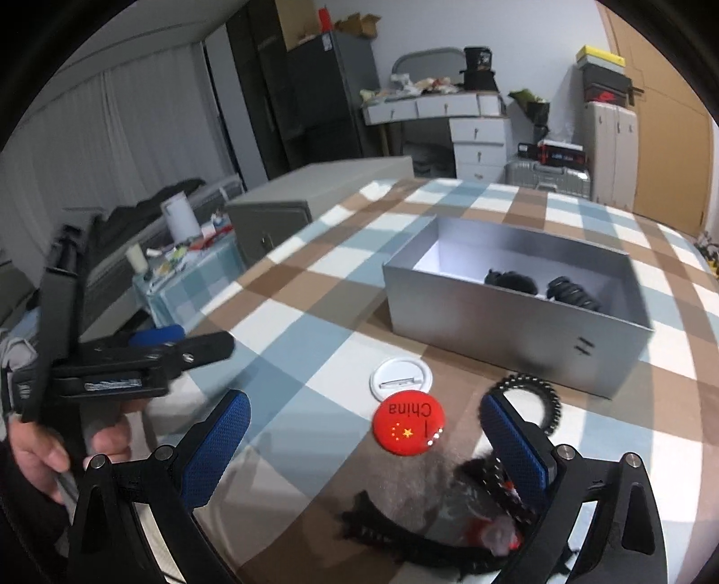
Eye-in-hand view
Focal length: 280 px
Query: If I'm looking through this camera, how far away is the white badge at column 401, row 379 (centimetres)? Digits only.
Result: 18.0
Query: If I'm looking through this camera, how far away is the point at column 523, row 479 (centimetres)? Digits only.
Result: 6.5
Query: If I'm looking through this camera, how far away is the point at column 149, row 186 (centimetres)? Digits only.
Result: 210.4
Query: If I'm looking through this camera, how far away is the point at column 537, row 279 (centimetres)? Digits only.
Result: 21.0
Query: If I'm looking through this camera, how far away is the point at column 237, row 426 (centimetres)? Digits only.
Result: 9.3
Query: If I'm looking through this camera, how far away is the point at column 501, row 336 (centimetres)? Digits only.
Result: 15.9
